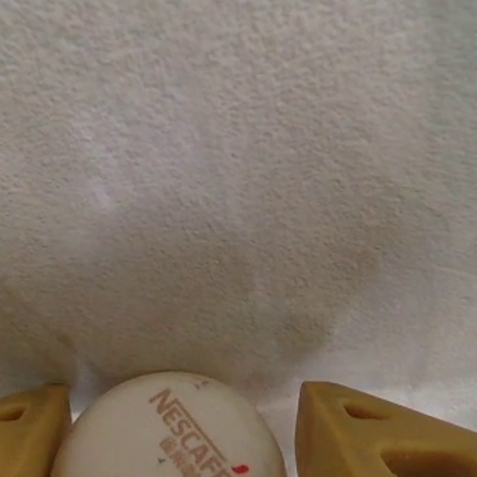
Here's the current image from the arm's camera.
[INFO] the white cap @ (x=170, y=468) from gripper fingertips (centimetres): 2.7
